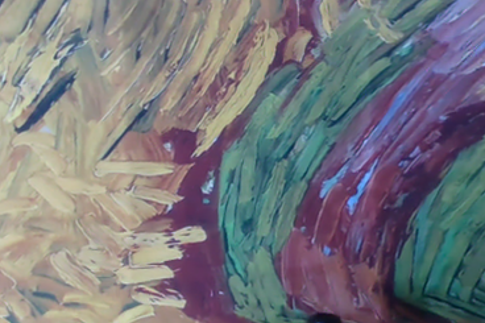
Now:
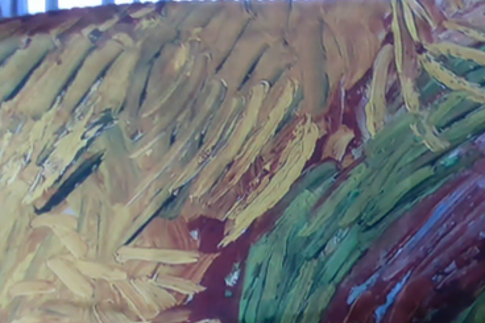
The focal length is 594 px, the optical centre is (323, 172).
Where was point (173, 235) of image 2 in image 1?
[147, 148]
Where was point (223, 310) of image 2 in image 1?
[203, 217]
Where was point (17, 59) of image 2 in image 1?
out of view
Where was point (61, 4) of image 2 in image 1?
out of view
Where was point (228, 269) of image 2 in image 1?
[203, 178]
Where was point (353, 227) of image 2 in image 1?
[319, 123]
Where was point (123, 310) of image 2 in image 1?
[106, 222]
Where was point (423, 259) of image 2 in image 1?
[388, 147]
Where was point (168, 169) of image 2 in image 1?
[136, 84]
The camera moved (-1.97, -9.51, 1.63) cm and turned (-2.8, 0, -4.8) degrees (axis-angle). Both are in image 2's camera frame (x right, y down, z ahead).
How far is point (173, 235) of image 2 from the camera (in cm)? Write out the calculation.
In image 1: (147, 148)
Lens distortion: small
Without the rotation = (147, 148) rotated by (2.8, 0, 4.8) degrees = (150, 104)
Shift in y = 104 − 235 = -131 px
Pixels from centre = 104 − 172 = -68 px
Depth = (focal length × move down − pixels from centre × move ahead) ÷ shift = (594 × (-9.51) − (-68) × 1.63) ÷ (-131) = (-5648.94 − (-110.84)) ÷ (-131) = -5538.1 ÷ (-131) = 42.3 cm
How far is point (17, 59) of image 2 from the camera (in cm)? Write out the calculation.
In image 1: out of view, so can't triangulate
Depth by eye ≈ 40.7 cm
